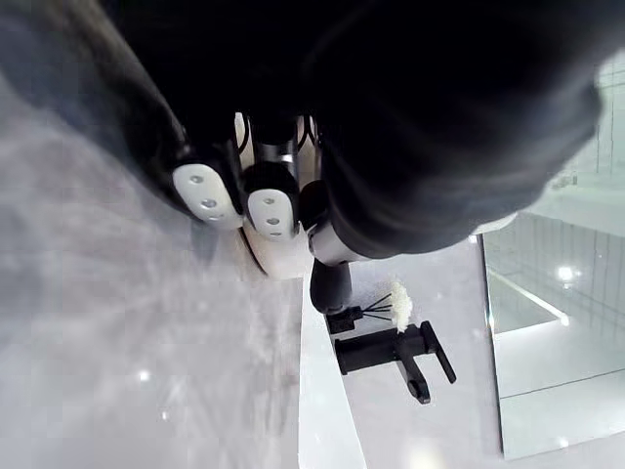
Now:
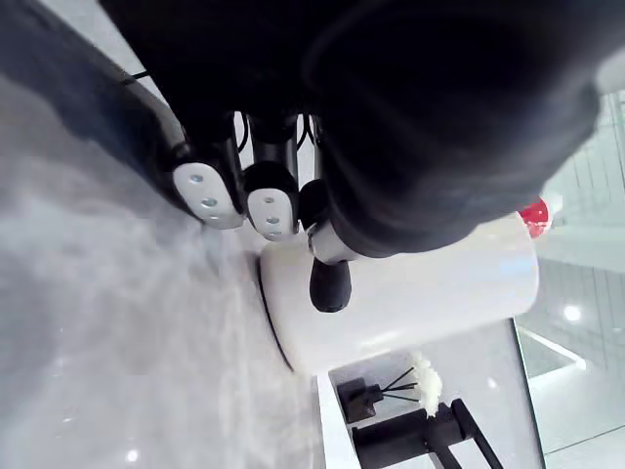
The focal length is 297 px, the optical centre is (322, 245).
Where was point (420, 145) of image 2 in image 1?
on the gripper
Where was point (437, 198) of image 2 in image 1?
on the gripper
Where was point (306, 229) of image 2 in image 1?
on the gripper
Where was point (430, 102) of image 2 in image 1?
on the gripper
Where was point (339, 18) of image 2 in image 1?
on the gripper
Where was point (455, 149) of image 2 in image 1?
on the gripper
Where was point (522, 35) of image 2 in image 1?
on the gripper
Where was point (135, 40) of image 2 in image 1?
on the gripper
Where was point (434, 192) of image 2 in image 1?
on the gripper
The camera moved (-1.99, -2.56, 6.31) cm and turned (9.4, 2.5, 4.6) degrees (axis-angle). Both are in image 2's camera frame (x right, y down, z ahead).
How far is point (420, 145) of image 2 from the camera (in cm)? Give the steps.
In image 1: it moves with the camera, so can't triangulate
Depth ≈ 5.3 cm
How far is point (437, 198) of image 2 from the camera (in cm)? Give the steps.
In image 1: it moves with the camera, so can't triangulate
Depth ≈ 6.3 cm
